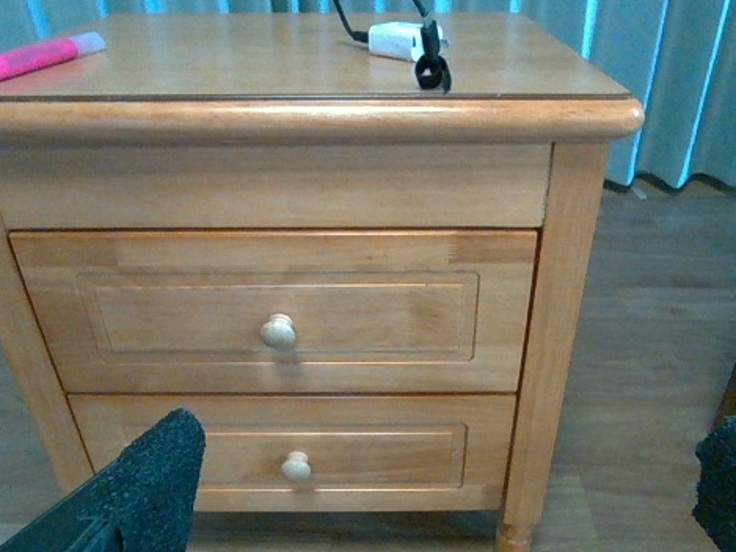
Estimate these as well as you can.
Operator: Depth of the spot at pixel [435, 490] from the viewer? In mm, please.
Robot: 573
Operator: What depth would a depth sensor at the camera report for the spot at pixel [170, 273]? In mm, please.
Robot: 455
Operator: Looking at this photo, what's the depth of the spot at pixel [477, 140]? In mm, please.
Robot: 393
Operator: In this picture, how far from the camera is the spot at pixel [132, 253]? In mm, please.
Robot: 448
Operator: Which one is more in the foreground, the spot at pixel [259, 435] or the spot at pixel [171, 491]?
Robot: spot at pixel [171, 491]
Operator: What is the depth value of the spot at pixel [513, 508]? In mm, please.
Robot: 586
